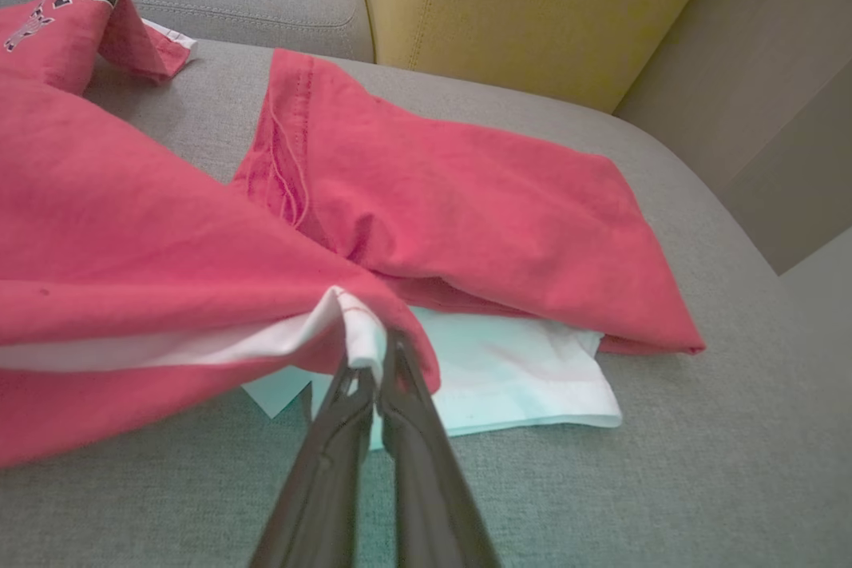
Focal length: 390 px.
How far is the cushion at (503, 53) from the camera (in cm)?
46.5
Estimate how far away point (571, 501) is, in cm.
15.1
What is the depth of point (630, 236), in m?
0.20
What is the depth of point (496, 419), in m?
0.16
